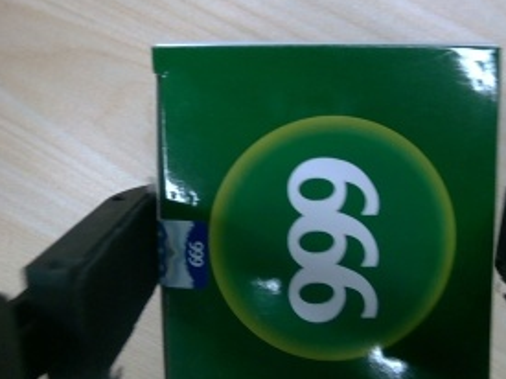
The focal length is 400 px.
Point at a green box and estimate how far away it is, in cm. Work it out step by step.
Location: (328, 140)
Edges: (162, 220), (492, 220)
Apparent size = 492 - 162 = 330 px
Real size ≈ 6.7 cm
Distance from the camera = focal length * real size / apparent size = 400 * 6.7 / 330 = 8.1 cm
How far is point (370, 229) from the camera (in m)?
0.081
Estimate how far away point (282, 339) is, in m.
0.083
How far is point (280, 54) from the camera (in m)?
0.078
